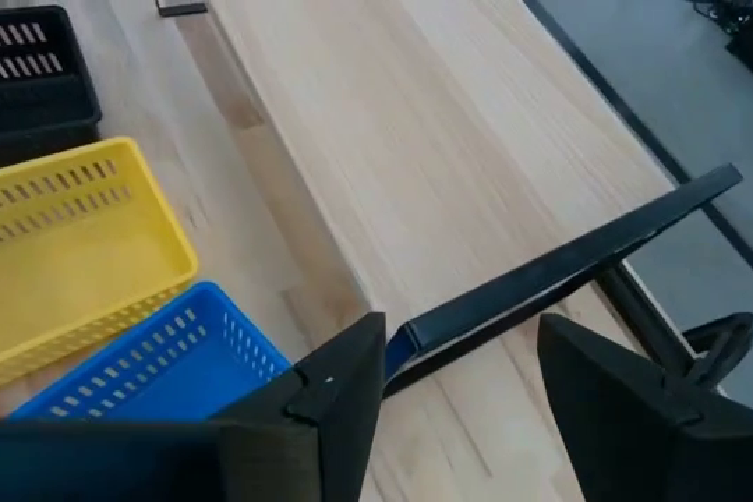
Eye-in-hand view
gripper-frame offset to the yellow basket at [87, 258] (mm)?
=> left 240 mm / down 56 mm / forward 190 mm
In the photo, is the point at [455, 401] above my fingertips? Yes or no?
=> no
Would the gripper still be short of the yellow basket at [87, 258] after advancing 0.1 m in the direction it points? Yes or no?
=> yes
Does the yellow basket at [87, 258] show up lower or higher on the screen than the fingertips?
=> higher
